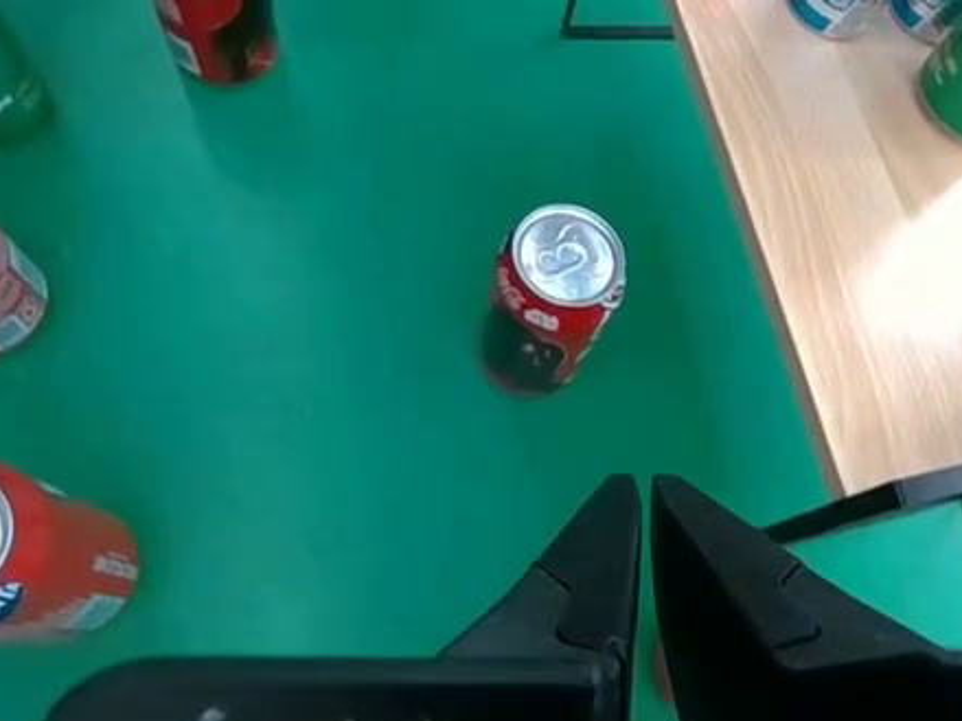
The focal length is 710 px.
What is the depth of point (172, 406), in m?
0.39
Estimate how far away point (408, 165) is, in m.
0.47
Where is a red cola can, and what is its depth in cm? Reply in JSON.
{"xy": [562, 266], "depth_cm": 33.4}
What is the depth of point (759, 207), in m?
0.34
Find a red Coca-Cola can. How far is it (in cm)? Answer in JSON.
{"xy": [222, 33], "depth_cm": 41.5}
